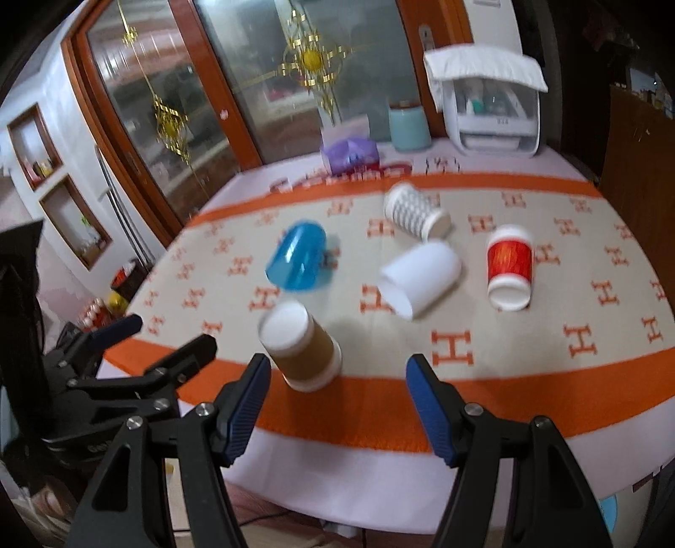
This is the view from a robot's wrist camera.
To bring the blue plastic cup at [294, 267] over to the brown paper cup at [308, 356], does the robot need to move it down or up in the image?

down

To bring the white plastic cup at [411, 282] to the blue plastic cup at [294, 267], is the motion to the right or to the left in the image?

left

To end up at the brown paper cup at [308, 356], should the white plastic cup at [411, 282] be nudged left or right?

left

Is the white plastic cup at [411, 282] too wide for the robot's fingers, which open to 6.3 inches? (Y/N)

N

